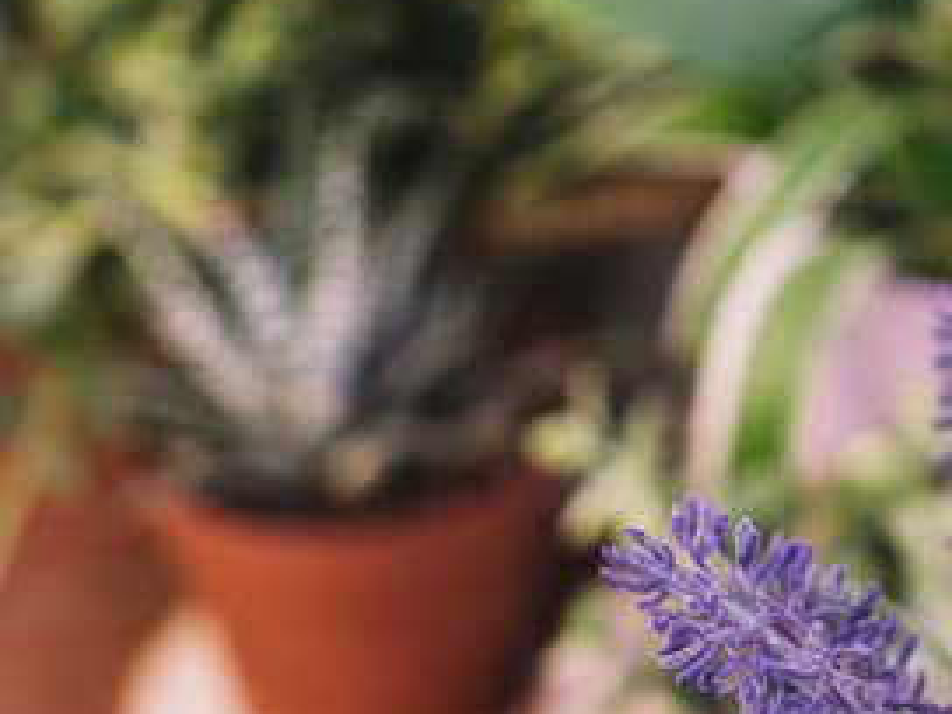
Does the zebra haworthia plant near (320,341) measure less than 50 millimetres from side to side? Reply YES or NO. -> NO.
